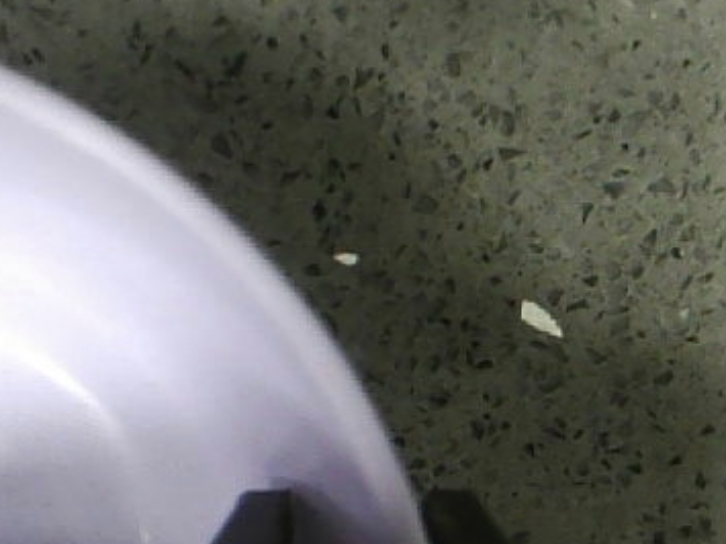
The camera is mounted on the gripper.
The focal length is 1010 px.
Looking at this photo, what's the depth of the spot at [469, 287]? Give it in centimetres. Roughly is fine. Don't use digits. Fifteen centimetres.
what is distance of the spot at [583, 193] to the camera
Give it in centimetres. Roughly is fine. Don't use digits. Fifteen centimetres.
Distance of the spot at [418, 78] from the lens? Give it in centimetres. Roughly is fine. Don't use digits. Fifteen centimetres.
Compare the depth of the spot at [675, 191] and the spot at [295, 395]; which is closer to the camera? The spot at [295, 395].
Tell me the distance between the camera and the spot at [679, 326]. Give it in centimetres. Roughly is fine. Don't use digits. Sixteen centimetres.
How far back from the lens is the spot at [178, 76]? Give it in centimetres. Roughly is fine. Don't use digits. Fifteen centimetres.
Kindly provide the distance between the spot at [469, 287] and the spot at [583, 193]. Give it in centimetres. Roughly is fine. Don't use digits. Two centimetres.
